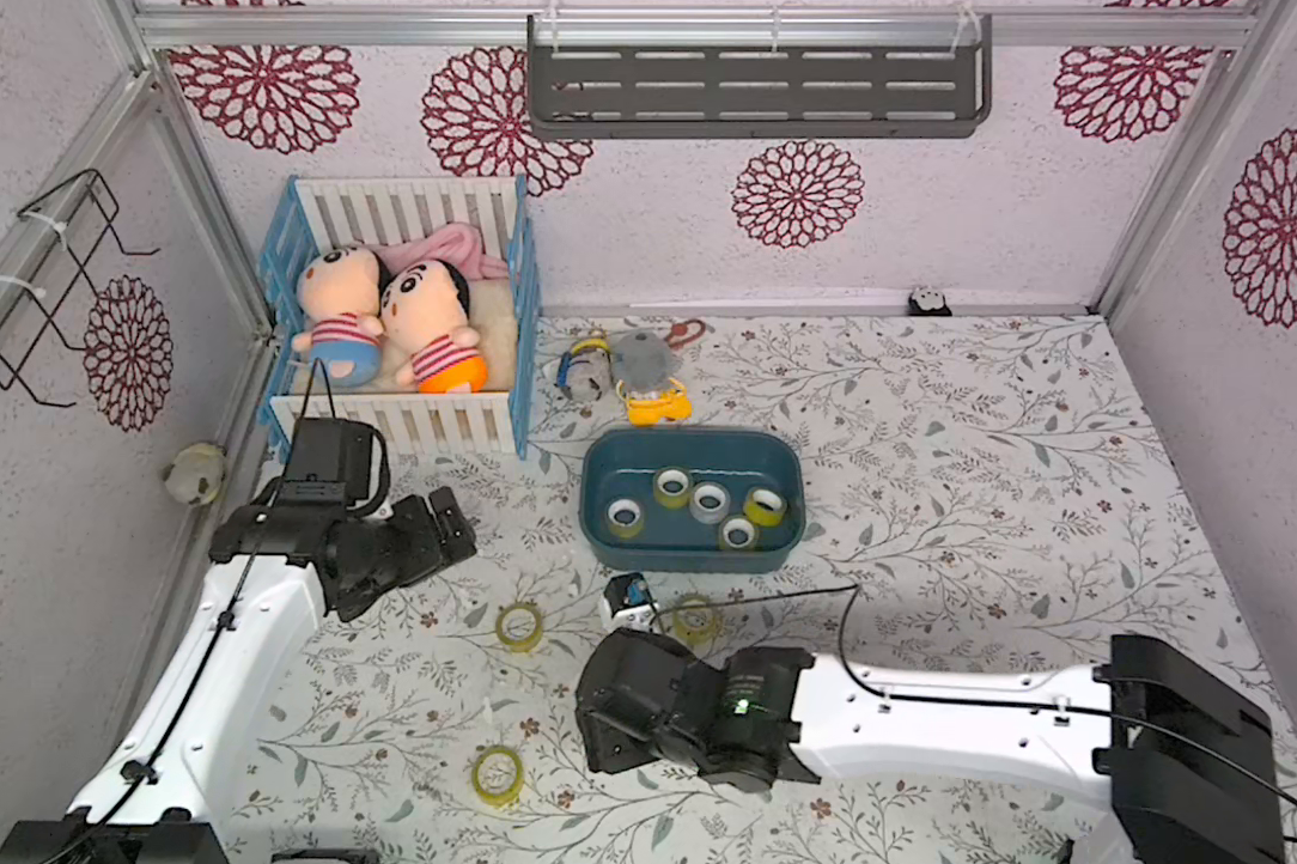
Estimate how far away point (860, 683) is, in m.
0.536
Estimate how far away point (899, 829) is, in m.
0.821
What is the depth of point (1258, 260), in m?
0.994
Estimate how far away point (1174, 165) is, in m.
1.088
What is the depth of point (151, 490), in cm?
102.3
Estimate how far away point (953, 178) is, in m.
1.136
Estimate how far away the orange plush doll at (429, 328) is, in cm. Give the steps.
Opposite edges: (412, 262), (446, 393)
Physical span ~ 15.7 cm
Apparent span = sqrt((446 - 412)**2 + (393 - 262)**2) = 135 px
Focal length ~ 890 px
Distance from the camera = focal length * physical span / apparent span = 890 * 15.7 / 135 = 103.5 cm
